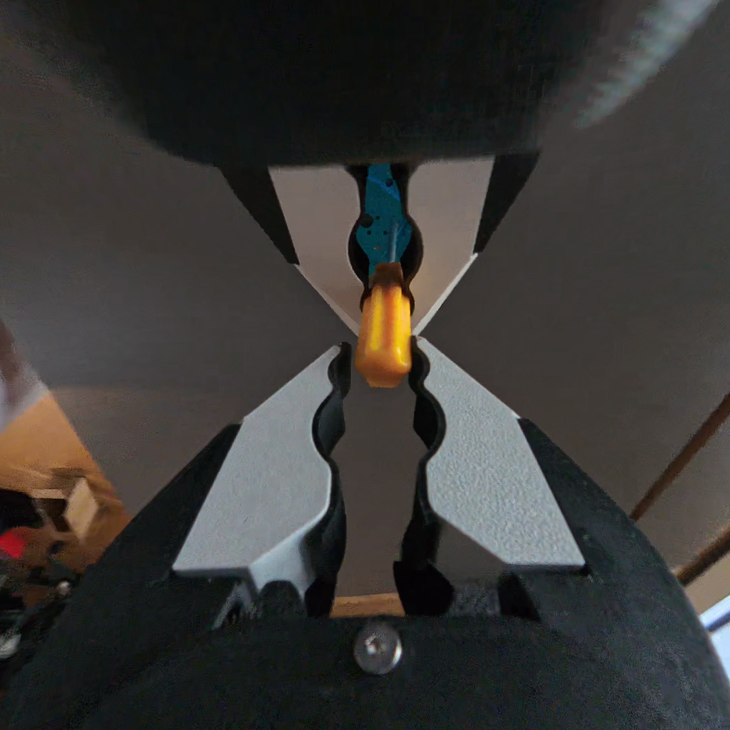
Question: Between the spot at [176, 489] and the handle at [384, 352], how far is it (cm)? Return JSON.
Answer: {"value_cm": 6}

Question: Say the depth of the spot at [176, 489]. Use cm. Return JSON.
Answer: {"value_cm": 8}

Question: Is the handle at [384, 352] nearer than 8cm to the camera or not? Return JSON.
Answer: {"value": false}

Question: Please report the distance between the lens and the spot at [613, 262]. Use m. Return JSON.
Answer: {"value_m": 0.26}

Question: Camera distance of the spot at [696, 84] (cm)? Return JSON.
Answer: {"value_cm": 20}

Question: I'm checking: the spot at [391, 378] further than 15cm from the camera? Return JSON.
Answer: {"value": false}

